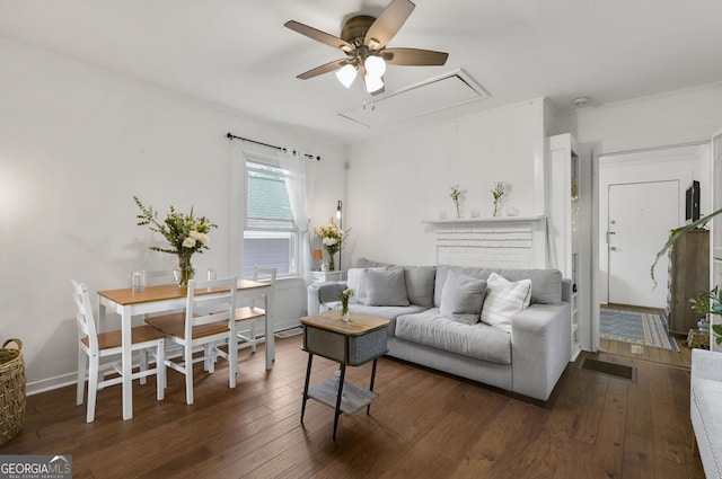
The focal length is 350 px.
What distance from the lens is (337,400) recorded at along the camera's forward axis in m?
2.18

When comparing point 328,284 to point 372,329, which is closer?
point 372,329

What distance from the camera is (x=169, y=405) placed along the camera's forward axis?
258 cm

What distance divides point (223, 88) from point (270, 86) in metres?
0.47

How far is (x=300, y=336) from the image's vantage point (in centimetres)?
427

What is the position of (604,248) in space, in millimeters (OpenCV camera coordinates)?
(4423, 164, 6320)

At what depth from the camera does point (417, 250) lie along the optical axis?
4.50 metres

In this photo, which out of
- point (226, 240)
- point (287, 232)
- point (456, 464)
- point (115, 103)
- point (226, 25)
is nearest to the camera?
point (456, 464)

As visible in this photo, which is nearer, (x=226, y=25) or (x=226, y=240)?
(x=226, y=25)

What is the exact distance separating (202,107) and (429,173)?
270 cm

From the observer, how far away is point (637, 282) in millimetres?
5910

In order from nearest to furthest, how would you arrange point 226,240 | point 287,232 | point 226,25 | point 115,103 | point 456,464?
point 456,464 < point 226,25 < point 115,103 < point 226,240 < point 287,232

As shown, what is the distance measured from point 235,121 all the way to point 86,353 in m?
2.69

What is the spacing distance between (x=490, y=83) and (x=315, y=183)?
257 centimetres

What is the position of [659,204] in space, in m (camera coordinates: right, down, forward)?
(4.94, -0.58, 5.75)

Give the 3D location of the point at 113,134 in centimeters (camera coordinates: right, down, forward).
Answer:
(-222, -94, 311)

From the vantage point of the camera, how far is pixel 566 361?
3.28 m

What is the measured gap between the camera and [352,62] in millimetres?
2373

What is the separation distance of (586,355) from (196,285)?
3.84m

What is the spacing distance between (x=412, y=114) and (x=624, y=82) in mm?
1992

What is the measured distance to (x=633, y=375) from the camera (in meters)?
3.14

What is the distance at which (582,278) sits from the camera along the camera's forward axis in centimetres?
381

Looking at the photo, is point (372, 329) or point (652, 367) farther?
point (652, 367)
